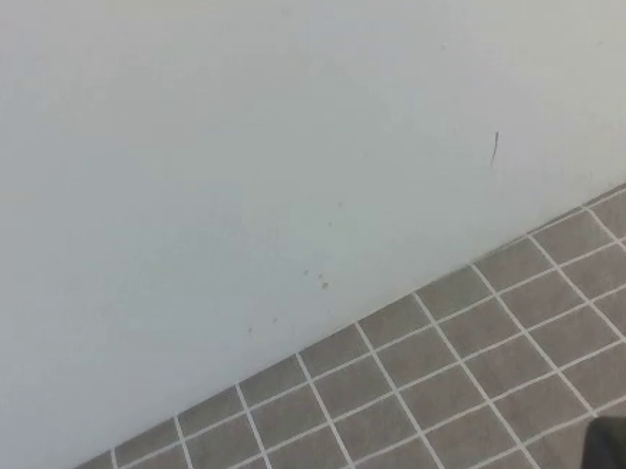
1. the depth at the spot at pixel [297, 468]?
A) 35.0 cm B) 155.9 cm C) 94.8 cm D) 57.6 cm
D
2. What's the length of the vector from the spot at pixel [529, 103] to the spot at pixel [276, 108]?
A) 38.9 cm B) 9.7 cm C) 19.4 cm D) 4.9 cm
C
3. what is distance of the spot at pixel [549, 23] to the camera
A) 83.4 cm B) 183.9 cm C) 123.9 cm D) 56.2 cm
D
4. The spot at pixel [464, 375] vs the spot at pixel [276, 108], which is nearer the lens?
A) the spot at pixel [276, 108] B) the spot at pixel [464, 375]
A
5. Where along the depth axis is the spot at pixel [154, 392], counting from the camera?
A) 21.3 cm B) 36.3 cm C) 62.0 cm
C
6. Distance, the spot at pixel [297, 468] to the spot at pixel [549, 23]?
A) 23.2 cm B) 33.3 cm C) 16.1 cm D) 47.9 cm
B
